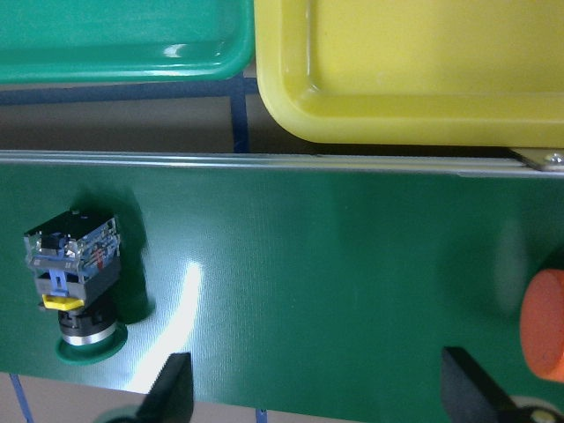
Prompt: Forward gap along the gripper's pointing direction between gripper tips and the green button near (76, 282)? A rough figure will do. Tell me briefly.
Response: Estimated 5 cm.

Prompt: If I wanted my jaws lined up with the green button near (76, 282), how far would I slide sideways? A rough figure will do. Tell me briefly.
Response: My estimate is 12 cm to the left.

